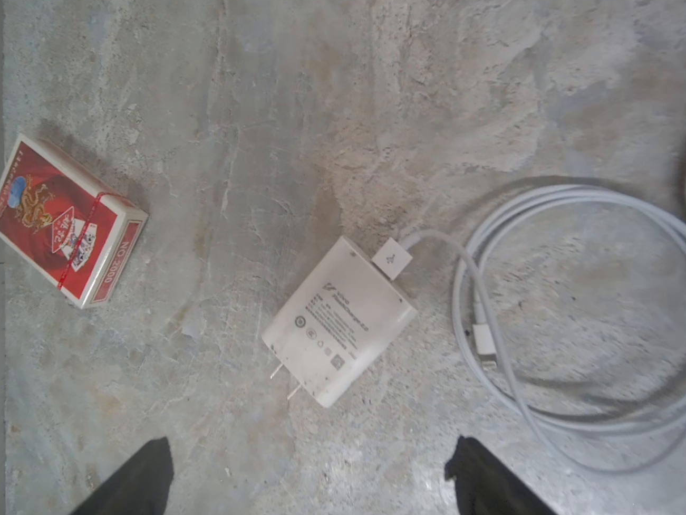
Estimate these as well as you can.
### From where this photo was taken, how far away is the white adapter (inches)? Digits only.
6.1

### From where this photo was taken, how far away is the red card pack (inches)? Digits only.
7.8

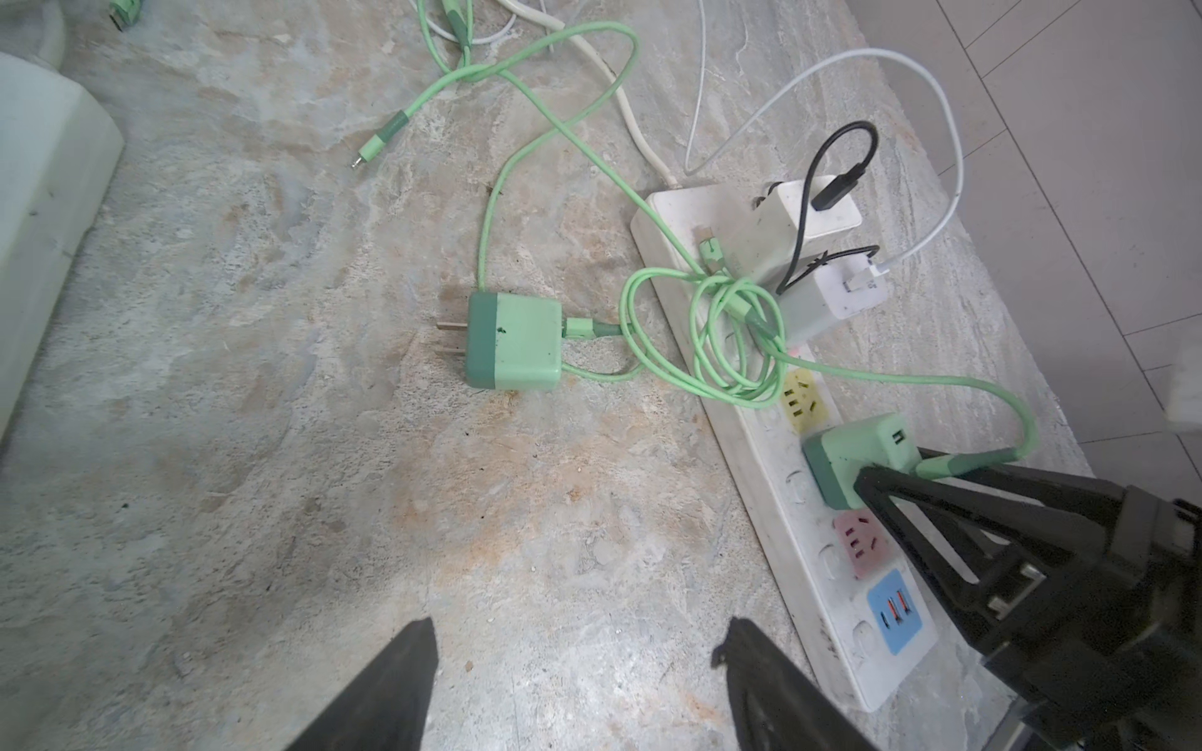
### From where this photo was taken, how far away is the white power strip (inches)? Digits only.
9.8

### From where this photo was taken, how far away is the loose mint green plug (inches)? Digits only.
7.7

